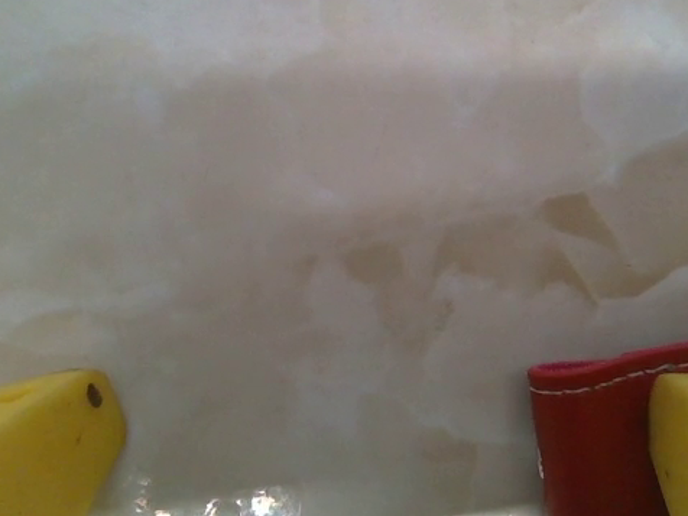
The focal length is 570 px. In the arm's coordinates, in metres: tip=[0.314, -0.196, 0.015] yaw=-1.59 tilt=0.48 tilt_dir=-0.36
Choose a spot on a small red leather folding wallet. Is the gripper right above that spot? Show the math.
Small red leather folding wallet: at (590, 403)
Spot straight below the gripper: (371, 389)
Error right in the image ≈ 0.035 m
Error up in the image ≈ 0.000 m
Image right, in the arm's axes = (cos(yaw), sin(yaw)) = (cos(-1.59), sin(-1.59)) = (-0.019, -1.000)
Image up, in the arm's axes = (-sin(yaw), cos(yaw)) = (1.000, -0.019)
Move = error right × image right + error up × image up = 0.035 × (-0.019, -1.000) + 0.000 × (1.000, -0.019) = (-0.001, -0.035) m
Goal = tip + move = (0.314, -0.196) + (-0.001, -0.035) = (0.313, -0.231) m
Length of the move = √((-0.001)² + (-0.035)²) = 0.035 m
Lined up (within 0.02 m)? 0.035 ≥ 0.02, so no
